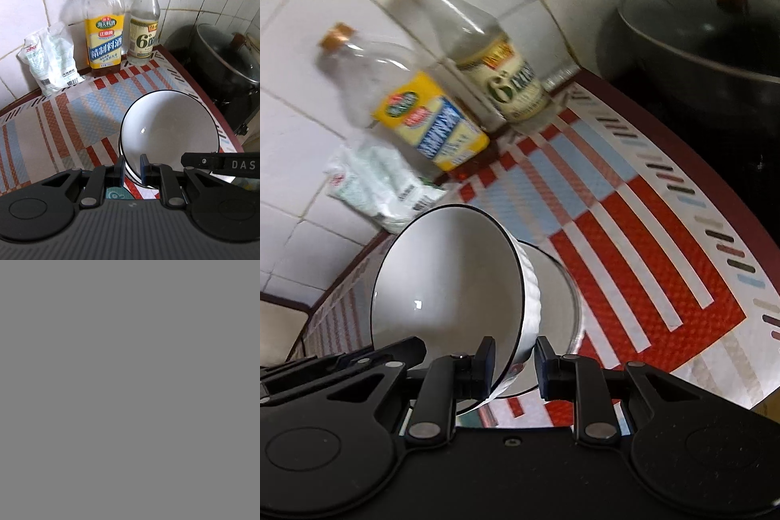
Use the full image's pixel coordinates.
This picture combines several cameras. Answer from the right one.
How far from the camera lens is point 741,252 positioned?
0.203 metres

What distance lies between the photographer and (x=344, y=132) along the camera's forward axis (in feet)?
0.968

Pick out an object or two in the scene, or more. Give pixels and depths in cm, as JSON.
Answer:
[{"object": "bowl", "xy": [446, 280], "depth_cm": 18.5}]

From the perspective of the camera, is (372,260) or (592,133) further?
(372,260)

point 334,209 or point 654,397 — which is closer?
point 654,397

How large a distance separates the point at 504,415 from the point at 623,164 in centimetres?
27.7

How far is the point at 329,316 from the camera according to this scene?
48.5cm

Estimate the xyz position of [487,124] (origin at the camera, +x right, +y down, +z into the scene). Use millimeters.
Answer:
(-43, -184, 377)

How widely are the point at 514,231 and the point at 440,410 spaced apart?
0.896 feet

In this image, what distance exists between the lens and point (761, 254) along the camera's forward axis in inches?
7.56

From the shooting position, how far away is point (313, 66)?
0.213 meters

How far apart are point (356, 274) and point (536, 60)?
435 mm

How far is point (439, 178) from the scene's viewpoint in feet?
1.324

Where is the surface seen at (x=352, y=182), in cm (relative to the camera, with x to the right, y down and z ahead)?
(-21.8, -10.4, 34.0)

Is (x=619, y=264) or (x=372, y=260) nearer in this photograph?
(x=619, y=264)

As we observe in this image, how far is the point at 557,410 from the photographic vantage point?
9.51 inches

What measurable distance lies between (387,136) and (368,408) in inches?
14.04

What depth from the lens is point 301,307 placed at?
46.8 centimetres
